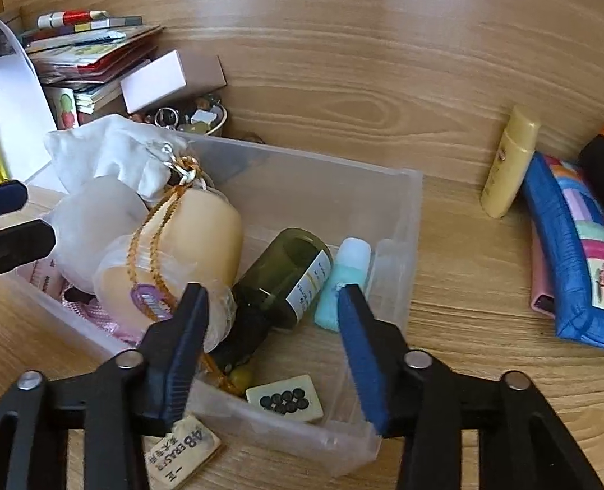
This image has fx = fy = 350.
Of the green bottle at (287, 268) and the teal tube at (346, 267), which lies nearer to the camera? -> green bottle
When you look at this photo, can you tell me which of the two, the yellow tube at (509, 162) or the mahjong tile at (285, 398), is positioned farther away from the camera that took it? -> yellow tube
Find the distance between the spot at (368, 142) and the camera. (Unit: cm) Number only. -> 32.6
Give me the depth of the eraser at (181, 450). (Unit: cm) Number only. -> 14.5
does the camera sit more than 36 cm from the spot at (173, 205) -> No
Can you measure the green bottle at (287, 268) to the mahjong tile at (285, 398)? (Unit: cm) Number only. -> 7.0
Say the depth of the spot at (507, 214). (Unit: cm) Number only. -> 30.1
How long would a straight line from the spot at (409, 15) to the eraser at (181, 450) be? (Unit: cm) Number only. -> 34.2
